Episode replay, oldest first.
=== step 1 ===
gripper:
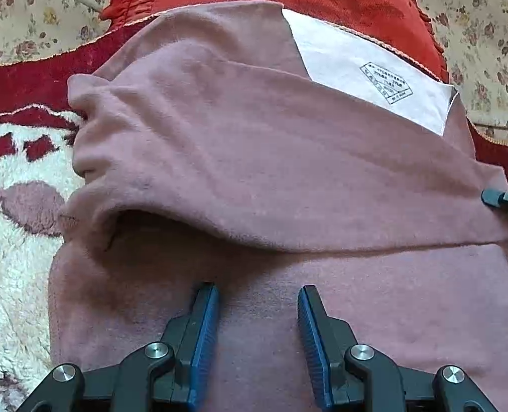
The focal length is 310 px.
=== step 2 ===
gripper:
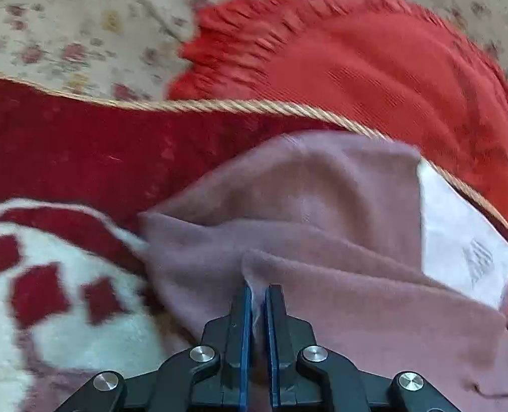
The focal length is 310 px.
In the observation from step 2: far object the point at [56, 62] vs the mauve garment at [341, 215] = The point at [56, 62].
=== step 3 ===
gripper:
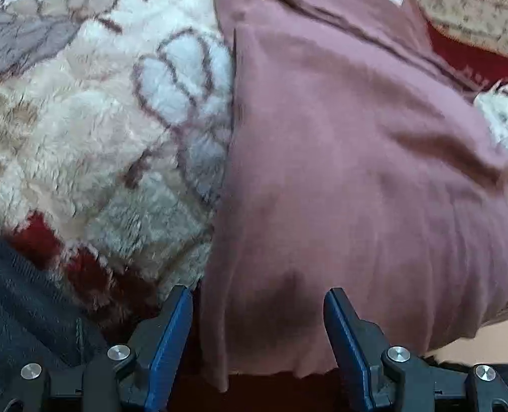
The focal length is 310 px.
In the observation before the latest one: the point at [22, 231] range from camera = 12.6 centimeters.
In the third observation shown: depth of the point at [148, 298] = 13.8 centimeters.
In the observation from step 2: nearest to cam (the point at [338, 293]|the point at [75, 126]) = The point at [338, 293].
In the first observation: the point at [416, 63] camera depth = 25.2 centimeters.
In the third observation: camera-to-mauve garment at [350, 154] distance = 18.3 centimeters.
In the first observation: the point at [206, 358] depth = 8.7 centimeters.
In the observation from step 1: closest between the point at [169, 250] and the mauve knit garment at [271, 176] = The point at [169, 250].
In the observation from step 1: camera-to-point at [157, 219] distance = 12.2 centimeters.
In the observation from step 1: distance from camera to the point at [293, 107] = 18.0 centimeters.
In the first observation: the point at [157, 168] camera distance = 11.7 centimeters.
